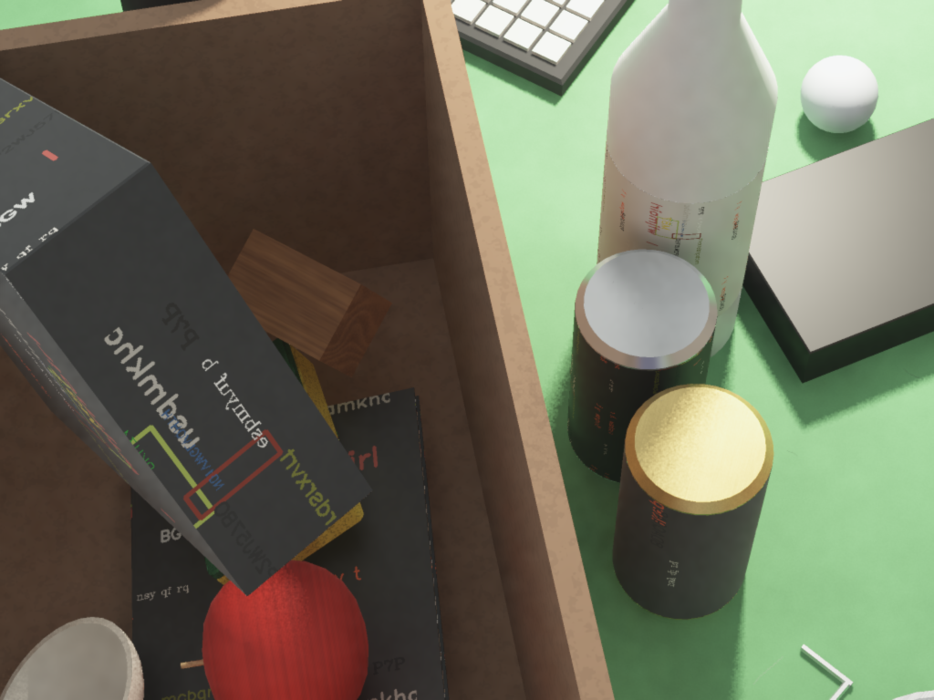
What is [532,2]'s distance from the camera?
1.166 meters

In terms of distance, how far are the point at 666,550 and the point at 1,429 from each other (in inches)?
13.98

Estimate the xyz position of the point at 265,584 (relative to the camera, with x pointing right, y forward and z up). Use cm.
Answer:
(-8.7, 87.1, -10.1)

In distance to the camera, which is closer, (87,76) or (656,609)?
(87,76)

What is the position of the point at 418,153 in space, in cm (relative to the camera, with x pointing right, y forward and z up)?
(-2.4, 101.0, 9.8)

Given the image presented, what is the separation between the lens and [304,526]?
2.537 feet

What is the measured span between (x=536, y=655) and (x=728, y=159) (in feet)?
0.774

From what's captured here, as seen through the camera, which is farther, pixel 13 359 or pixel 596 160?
pixel 596 160

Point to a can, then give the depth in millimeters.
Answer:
(633,346), 922 millimeters

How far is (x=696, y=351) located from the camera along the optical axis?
0.924 meters

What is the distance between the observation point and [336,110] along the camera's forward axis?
96.9 centimetres

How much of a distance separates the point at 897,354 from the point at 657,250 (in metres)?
0.172

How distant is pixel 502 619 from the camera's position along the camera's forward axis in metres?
0.982

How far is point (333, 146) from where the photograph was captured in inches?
39.06

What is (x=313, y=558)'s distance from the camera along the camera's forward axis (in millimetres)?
959

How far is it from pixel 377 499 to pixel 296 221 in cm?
16.2

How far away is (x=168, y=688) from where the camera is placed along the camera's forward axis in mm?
944

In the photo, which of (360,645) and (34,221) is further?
(360,645)
